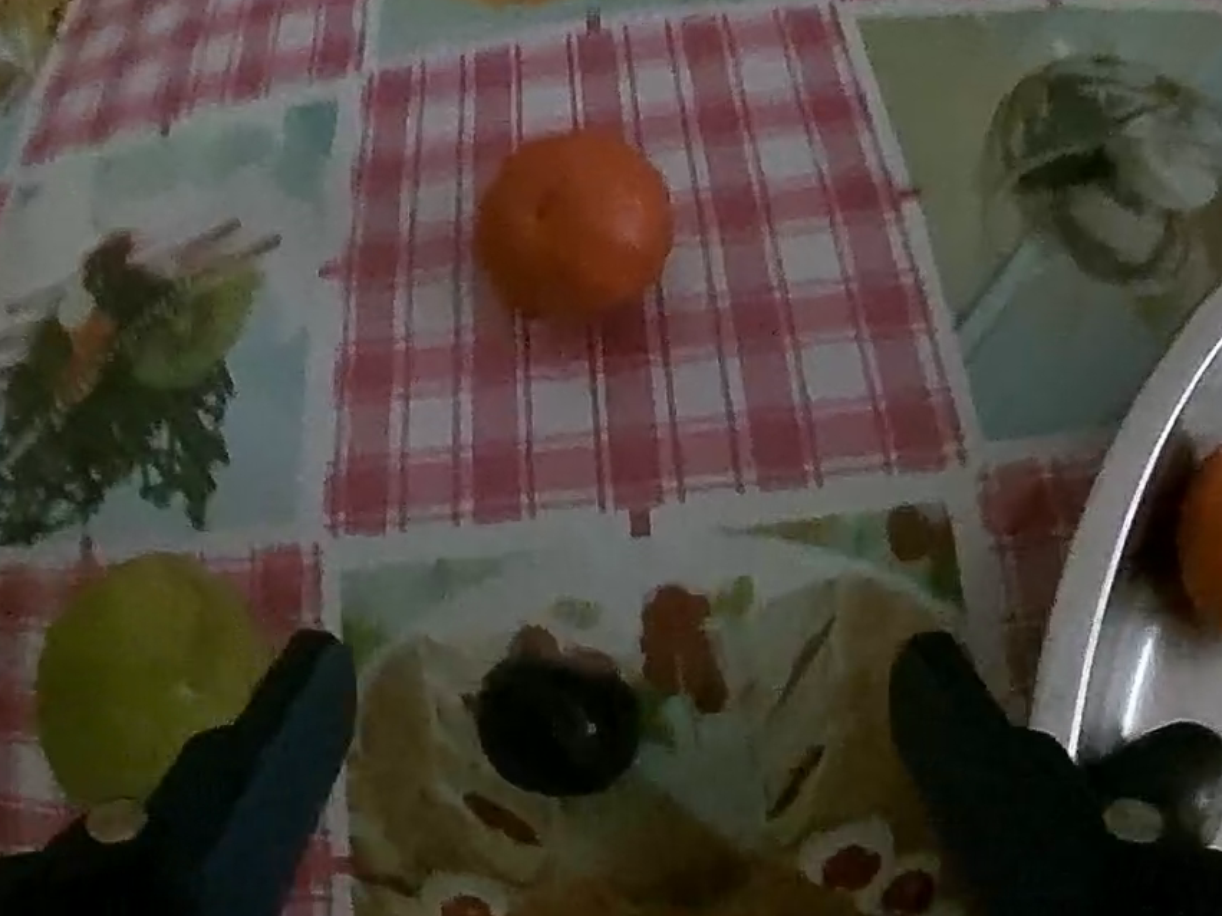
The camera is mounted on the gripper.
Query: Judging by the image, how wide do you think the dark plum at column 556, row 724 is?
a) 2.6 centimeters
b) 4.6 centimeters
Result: a
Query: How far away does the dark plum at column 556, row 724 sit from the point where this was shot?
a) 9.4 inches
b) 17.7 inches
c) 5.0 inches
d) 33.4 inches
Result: c
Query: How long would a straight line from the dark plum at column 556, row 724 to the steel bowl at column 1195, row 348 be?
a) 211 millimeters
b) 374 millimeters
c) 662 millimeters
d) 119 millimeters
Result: d
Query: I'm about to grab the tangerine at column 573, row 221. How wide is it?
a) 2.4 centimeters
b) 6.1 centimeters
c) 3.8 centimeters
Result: c
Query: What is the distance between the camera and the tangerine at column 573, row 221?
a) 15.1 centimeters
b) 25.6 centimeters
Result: a
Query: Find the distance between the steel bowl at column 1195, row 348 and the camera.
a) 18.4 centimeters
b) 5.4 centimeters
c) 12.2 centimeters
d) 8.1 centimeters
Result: c
